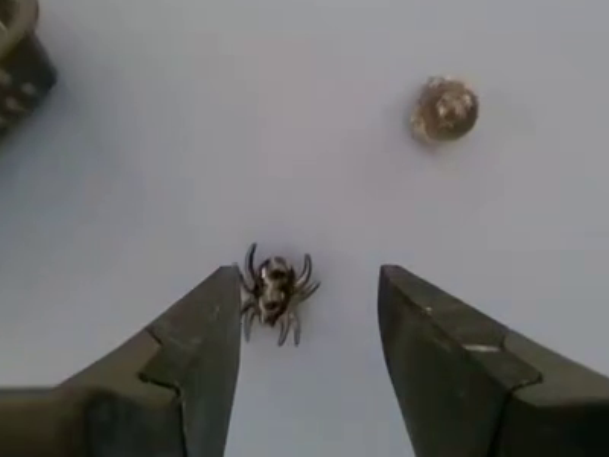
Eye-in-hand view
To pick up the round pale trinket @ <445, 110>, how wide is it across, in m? 0.021 m.
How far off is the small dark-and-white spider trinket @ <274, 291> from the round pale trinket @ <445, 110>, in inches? 3.1 in.
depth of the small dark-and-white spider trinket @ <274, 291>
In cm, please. 16.2 cm.
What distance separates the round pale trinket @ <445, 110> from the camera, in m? 0.156 m.
